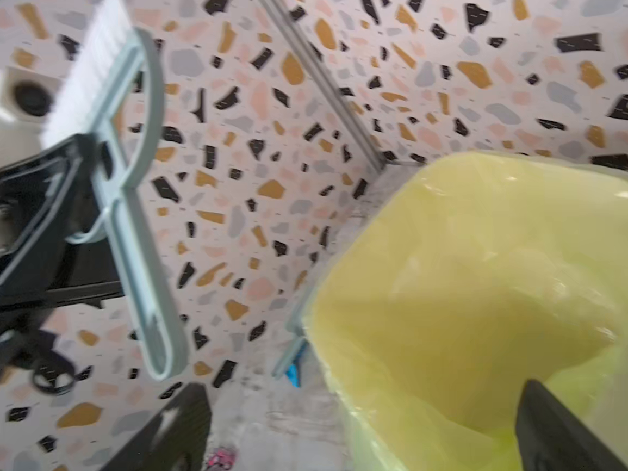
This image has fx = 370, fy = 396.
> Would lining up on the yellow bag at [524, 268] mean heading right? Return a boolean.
True
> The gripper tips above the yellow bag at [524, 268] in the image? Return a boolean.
False
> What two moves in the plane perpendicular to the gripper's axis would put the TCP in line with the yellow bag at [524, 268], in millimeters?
Right: 154 millimeters / down: 124 millimeters
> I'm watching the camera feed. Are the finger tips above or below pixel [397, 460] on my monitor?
Above
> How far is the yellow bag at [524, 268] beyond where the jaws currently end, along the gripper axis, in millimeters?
210 millimeters
